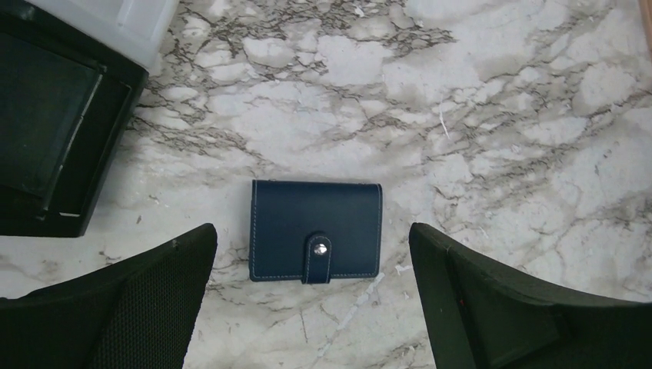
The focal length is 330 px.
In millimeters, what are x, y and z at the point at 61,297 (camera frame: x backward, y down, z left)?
(-68, 23, 55)

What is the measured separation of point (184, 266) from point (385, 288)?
217 mm

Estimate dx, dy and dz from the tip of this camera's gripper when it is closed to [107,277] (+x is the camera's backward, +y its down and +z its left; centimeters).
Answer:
(6.5, 0.4, 5.0)

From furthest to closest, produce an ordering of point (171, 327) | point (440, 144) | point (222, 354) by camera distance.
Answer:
point (440, 144) > point (222, 354) > point (171, 327)

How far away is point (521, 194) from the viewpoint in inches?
12.63

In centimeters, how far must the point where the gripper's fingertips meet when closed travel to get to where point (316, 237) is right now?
10.7

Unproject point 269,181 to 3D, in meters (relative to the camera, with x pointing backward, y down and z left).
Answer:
(-0.255, -0.006, 0.046)

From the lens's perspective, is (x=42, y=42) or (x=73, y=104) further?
(x=73, y=104)

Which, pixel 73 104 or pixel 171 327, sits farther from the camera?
pixel 73 104

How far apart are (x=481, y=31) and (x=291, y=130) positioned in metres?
0.198

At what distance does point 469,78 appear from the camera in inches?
11.88

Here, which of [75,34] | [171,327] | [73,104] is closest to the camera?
[171,327]

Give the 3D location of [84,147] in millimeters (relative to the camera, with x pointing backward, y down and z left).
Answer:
(-203, -25, 151)

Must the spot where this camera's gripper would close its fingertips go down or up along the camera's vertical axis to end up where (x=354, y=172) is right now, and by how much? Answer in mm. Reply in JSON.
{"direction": "up", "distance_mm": 32}

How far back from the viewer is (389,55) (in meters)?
0.284

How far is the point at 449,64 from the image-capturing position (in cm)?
29.7

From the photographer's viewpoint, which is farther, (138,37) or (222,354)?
(222,354)

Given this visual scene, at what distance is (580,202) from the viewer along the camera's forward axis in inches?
13.24

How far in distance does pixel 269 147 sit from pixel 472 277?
0.208m

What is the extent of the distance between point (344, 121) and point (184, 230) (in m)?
0.156

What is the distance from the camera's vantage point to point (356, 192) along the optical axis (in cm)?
26.7

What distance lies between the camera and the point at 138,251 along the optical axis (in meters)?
0.252

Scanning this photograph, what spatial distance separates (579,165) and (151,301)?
1.280 ft

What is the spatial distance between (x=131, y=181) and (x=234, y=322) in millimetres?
137

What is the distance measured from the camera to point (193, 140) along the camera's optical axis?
0.256m

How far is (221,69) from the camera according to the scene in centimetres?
25.7

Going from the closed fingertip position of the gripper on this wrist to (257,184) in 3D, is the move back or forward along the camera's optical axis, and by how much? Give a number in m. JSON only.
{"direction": "forward", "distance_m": 0.101}
